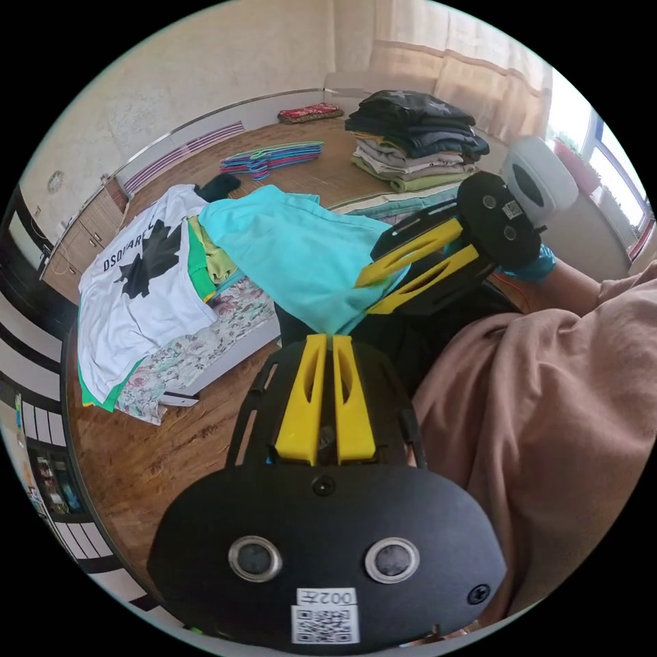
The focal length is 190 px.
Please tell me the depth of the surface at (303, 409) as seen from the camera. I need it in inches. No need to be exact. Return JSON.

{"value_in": 3}

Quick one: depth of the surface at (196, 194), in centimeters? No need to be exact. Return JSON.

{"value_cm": 51}

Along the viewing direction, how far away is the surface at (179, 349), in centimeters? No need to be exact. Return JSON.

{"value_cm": 46}

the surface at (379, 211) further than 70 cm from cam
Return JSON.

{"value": false}

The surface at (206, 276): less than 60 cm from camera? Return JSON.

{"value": true}

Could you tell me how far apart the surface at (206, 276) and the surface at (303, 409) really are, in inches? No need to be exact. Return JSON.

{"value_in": 16}

